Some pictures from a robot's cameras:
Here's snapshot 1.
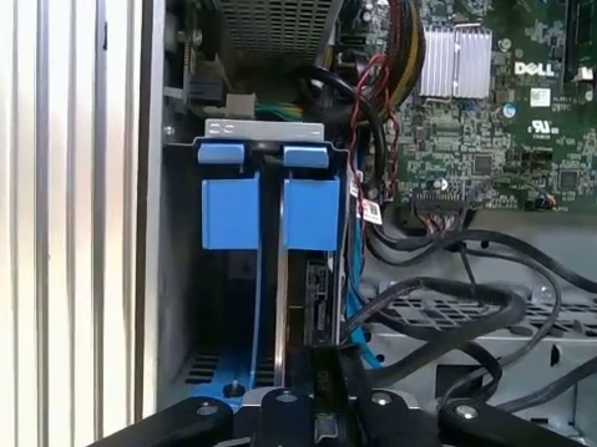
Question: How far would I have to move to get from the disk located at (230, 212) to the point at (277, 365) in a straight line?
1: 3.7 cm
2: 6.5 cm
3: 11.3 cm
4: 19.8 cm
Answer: 2: 6.5 cm

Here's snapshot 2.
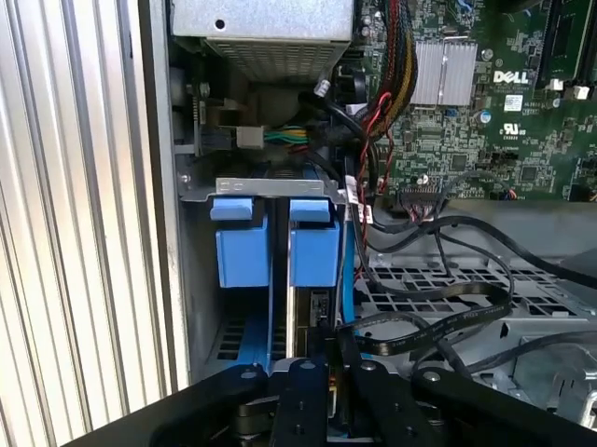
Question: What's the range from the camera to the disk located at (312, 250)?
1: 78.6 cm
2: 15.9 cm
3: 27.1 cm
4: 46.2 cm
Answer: 2: 15.9 cm

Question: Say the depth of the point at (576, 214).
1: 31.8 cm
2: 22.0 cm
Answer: 1: 31.8 cm

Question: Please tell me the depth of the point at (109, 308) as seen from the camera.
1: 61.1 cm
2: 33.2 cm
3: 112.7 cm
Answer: 2: 33.2 cm

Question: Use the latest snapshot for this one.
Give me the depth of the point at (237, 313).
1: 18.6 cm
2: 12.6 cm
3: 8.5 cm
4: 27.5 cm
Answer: 4: 27.5 cm

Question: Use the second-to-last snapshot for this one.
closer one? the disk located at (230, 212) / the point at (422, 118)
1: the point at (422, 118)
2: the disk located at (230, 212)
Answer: 2: the disk located at (230, 212)

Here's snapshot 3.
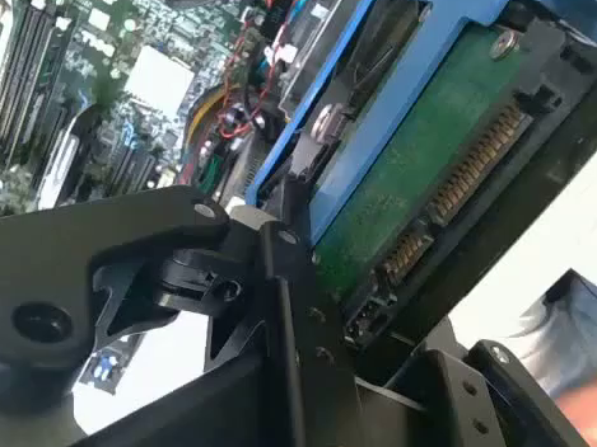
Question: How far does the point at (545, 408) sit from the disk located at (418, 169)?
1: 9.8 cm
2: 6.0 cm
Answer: 2: 6.0 cm

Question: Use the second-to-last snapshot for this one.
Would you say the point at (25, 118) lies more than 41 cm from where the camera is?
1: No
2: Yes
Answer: 1: No

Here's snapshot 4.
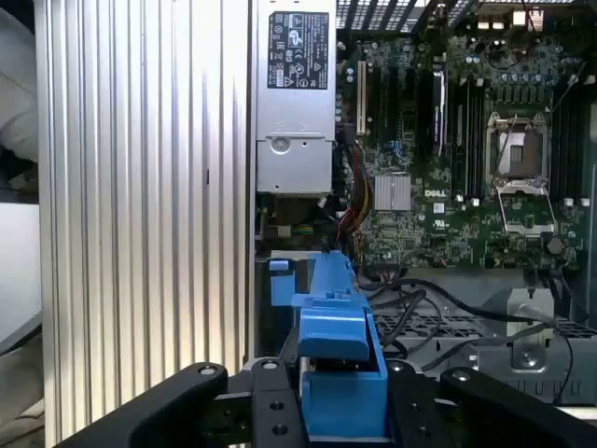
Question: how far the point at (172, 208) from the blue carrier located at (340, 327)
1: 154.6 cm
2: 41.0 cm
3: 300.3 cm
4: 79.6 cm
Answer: 2: 41.0 cm

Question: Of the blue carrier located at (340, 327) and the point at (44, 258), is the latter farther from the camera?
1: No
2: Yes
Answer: 2: Yes

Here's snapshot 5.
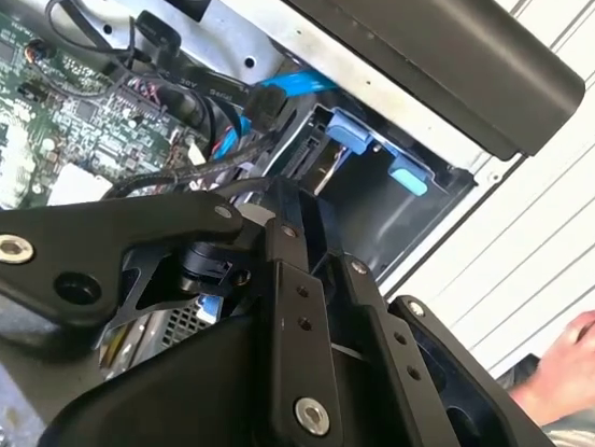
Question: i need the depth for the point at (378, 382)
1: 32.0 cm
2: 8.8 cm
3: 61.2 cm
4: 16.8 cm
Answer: 2: 8.8 cm

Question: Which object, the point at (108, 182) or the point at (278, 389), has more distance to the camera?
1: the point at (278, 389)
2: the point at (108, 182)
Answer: 2: the point at (108, 182)

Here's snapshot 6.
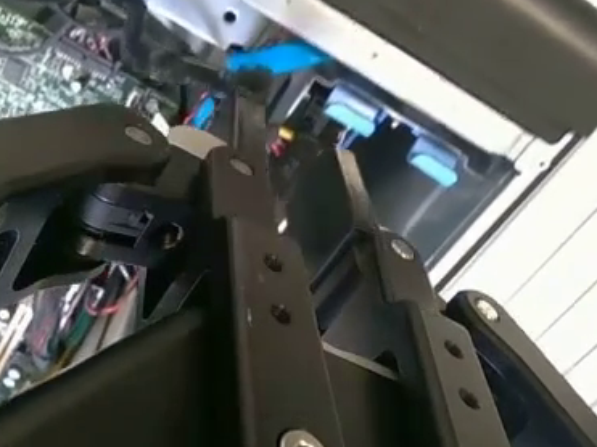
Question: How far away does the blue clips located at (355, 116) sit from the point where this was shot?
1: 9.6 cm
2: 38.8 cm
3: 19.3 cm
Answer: 3: 19.3 cm

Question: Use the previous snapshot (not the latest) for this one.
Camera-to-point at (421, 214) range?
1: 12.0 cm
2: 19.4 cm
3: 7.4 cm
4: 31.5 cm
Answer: 2: 19.4 cm

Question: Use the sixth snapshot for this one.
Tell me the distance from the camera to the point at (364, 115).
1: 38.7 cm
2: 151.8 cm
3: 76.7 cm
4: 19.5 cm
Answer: 4: 19.5 cm

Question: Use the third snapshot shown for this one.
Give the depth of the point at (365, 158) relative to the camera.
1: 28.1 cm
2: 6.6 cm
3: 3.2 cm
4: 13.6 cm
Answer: 4: 13.6 cm

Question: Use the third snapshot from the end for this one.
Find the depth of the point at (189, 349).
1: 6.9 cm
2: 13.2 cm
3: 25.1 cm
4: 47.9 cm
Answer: 4: 47.9 cm

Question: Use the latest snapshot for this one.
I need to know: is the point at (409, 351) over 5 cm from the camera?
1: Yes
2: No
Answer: 1: Yes

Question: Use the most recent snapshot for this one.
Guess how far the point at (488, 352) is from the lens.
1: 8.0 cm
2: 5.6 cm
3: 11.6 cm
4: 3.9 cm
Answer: 3: 11.6 cm

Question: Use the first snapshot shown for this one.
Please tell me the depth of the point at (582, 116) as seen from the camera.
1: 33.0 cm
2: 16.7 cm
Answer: 1: 33.0 cm

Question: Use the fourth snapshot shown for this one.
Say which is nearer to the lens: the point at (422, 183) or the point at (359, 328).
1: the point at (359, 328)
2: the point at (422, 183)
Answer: 1: the point at (359, 328)

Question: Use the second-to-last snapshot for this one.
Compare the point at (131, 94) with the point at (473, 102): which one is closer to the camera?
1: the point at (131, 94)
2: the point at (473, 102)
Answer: 2: the point at (473, 102)

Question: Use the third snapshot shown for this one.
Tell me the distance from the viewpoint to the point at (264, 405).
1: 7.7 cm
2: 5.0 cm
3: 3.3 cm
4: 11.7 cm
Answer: 1: 7.7 cm

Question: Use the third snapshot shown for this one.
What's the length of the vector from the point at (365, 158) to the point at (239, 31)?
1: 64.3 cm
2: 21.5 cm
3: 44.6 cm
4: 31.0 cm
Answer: 4: 31.0 cm

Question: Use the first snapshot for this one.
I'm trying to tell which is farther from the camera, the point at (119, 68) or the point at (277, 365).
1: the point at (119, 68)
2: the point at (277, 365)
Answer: 1: the point at (119, 68)

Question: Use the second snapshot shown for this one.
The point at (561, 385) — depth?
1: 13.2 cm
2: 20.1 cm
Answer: 2: 20.1 cm

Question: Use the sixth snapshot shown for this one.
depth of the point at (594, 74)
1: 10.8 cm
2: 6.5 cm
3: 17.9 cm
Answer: 3: 17.9 cm

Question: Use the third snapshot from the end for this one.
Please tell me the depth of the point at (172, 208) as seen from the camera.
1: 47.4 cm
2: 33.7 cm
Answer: 1: 47.4 cm

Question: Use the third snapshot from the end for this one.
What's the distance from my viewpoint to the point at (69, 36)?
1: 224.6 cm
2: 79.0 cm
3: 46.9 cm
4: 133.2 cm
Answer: 3: 46.9 cm

